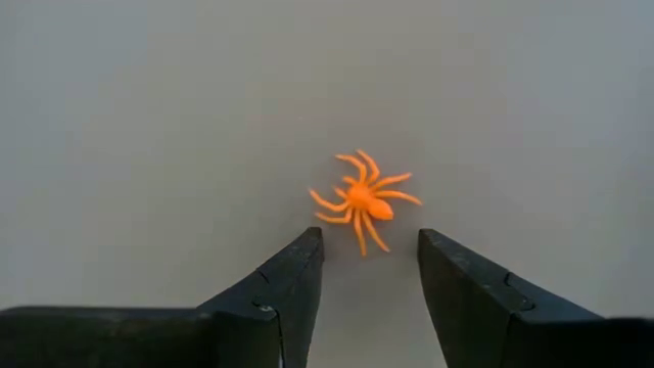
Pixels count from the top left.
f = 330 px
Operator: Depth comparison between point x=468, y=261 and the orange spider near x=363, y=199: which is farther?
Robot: The orange spider near x=363, y=199.
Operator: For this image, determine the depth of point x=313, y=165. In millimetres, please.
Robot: ~104 mm.
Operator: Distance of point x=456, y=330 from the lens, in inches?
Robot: ~3.1 in.
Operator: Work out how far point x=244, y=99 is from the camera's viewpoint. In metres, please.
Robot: ~0.103 m.
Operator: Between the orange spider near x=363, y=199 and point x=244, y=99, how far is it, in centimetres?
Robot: ~4.9 cm.
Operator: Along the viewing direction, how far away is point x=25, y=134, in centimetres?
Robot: ~9.9 cm.
